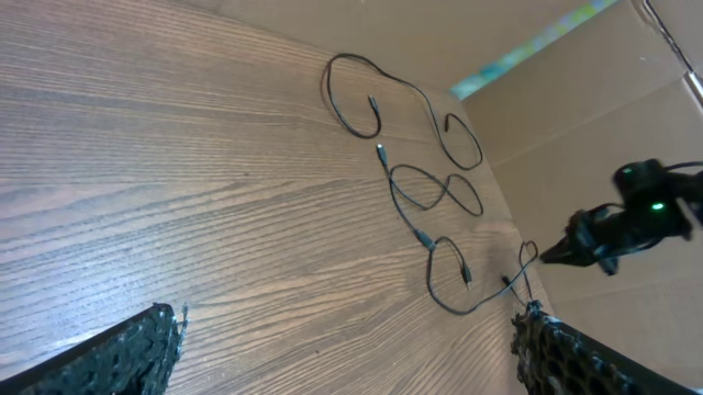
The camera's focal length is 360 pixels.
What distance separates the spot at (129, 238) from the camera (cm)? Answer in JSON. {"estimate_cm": 30.8}
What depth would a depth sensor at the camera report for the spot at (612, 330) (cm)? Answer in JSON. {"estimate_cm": 79.6}
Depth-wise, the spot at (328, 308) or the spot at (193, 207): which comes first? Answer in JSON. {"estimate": "spot at (193, 207)"}
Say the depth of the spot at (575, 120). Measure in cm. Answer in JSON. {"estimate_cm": 84.3}
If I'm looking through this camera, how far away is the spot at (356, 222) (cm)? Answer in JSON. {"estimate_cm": 51.8}
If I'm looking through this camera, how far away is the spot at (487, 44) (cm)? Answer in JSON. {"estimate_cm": 81.7}
